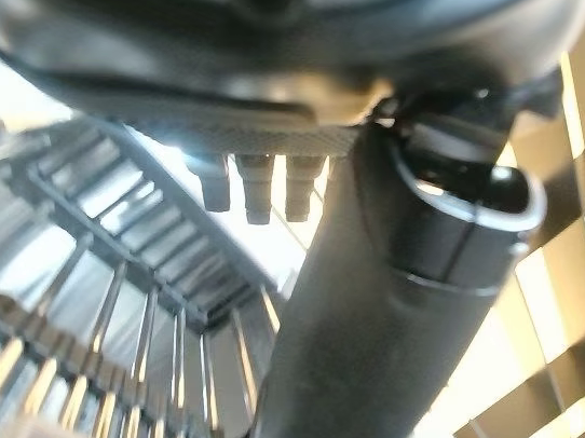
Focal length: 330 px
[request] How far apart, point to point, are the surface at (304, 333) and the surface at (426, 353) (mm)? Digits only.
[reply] 26
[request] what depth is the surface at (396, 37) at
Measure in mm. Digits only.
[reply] 47
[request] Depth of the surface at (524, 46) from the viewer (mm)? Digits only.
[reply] 48
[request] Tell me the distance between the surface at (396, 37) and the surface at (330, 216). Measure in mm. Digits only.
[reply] 30
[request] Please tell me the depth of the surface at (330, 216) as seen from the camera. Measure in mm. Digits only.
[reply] 63
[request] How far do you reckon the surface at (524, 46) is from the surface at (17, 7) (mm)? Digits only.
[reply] 68
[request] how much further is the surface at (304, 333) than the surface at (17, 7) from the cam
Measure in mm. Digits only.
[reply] 29
